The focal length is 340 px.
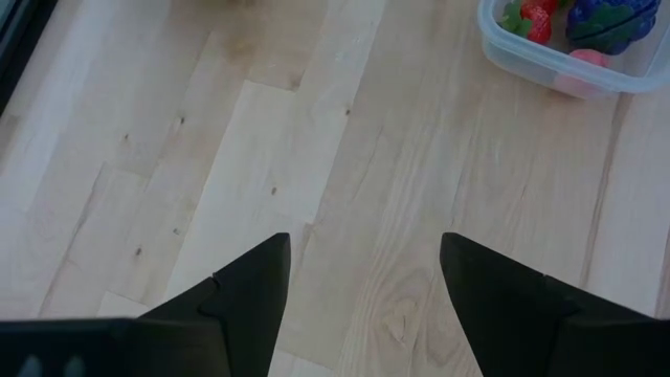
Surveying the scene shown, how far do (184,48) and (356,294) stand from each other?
0.250 meters

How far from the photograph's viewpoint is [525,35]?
239mm

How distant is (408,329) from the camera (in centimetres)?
23.4

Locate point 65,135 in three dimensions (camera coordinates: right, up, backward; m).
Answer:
(-0.235, 0.048, -0.289)

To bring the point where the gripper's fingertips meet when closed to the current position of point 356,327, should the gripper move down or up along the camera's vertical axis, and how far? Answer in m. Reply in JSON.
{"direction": "down", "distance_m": 0.076}

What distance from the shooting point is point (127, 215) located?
0.887ft

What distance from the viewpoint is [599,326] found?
1.97 inches

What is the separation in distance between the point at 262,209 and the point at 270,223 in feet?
0.041

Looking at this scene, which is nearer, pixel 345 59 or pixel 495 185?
pixel 495 185

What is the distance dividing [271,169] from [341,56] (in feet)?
0.354

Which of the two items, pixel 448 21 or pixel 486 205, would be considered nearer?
pixel 486 205

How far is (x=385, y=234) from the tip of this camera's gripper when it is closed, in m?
0.140

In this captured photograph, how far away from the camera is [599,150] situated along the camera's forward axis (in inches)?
9.47

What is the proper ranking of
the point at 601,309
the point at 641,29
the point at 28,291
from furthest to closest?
the point at 28,291 → the point at 641,29 → the point at 601,309

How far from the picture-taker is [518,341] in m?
0.068

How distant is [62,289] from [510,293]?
1.065 ft

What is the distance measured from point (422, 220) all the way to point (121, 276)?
0.769 ft

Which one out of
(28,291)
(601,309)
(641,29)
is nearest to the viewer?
(601,309)

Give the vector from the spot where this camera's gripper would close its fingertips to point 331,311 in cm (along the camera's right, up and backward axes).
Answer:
(-1.5, -6.6, -13.2)

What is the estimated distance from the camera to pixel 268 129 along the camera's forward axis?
0.887 ft

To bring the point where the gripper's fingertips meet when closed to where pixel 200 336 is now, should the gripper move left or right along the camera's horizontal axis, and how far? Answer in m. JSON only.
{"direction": "left", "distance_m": 0.031}

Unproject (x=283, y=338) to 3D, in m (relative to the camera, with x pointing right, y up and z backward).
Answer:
(-0.039, -0.105, -0.241)

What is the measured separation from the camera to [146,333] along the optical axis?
39mm

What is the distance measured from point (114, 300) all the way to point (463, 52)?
332 millimetres

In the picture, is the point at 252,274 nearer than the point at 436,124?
Yes

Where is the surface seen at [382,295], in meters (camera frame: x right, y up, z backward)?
(0.032, -0.074, -0.240)

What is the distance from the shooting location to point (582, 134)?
0.800 ft
